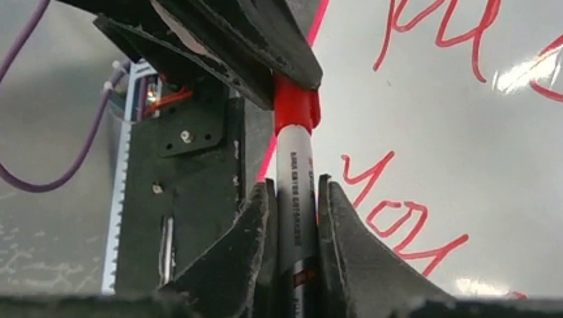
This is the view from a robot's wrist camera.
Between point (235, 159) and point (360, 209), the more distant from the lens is point (235, 159).
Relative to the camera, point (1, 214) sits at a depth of 23 inches.
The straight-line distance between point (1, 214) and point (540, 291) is 20 inches.
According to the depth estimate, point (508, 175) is 10 inches from the camera.
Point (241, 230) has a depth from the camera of 4 inches.
